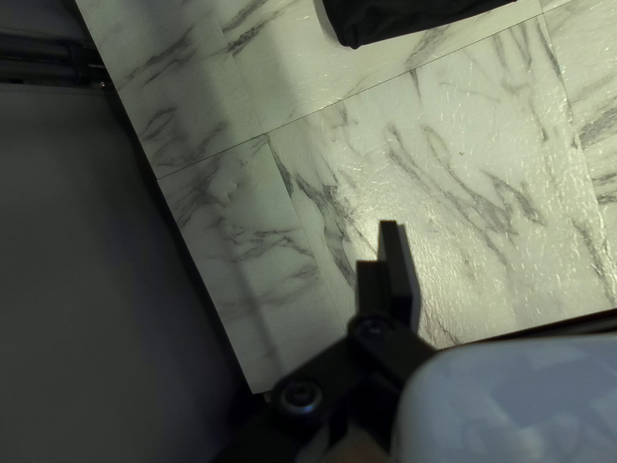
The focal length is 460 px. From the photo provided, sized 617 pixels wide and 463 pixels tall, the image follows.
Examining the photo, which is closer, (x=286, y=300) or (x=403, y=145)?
(x=403, y=145)

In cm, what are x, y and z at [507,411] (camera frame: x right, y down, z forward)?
(2.9, 2.6, 6.4)

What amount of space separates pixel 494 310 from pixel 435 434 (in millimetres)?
484

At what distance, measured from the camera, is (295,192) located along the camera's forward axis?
0.540 m

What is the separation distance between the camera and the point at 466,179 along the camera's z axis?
480mm

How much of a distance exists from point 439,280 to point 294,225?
18.0cm

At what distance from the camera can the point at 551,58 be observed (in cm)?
43.1

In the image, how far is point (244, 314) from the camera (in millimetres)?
601

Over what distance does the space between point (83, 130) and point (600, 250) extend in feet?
1.901

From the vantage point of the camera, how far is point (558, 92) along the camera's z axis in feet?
1.427

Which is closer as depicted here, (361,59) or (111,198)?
(361,59)

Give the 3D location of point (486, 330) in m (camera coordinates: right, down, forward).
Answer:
(0.202, 0.113, 0.512)

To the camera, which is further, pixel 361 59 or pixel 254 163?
pixel 254 163

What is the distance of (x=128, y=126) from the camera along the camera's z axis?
60.6cm

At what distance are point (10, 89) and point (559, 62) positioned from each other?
537mm

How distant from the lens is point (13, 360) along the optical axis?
40.0 cm

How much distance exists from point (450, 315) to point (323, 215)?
187 mm

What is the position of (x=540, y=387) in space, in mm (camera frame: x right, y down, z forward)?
(35, 23, 67)

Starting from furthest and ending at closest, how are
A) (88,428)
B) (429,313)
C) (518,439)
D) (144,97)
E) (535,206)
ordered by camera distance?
(144,97) > (429,313) > (535,206) > (88,428) > (518,439)

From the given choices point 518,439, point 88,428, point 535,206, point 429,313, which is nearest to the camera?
point 518,439

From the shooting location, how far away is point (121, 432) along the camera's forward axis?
46.2cm

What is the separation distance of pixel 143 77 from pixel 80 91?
76 millimetres

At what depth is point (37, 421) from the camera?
0.399 m
